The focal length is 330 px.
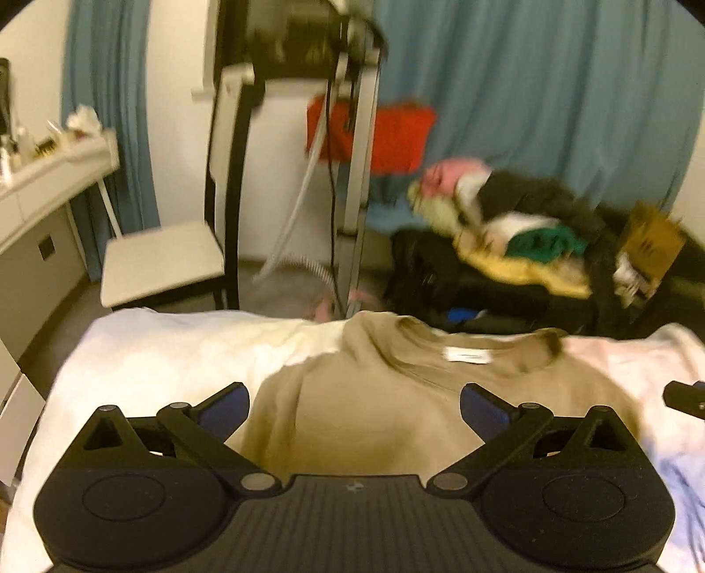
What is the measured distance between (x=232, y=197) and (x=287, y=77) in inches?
28.76

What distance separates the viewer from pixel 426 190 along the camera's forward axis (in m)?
0.995

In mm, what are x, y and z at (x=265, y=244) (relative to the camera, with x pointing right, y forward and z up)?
(-420, 1462, 286)

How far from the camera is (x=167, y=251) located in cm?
86.1

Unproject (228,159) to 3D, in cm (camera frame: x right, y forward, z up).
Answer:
(-28.3, 64.0, 32.7)

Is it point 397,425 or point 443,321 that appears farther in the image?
point 443,321

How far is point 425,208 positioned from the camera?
0.989 m

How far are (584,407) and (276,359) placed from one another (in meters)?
0.311

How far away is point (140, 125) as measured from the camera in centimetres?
105.7

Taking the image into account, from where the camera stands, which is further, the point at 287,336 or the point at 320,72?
the point at 320,72

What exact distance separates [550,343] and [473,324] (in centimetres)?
55.4

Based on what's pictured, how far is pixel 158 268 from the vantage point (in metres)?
0.795

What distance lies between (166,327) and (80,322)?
137.6cm

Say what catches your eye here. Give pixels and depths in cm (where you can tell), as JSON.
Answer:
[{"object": "white chair", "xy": [163, 262], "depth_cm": 81.6}, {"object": "tan t-shirt", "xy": [375, 397], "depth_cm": 26.0}, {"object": "white bed sheet", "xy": [146, 353], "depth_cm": 27.6}, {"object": "white desk", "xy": [49, 176]}]

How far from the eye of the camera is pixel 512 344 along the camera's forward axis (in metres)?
0.331

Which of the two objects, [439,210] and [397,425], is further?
[439,210]

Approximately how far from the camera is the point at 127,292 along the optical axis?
2.311ft

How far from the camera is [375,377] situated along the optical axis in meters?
0.275
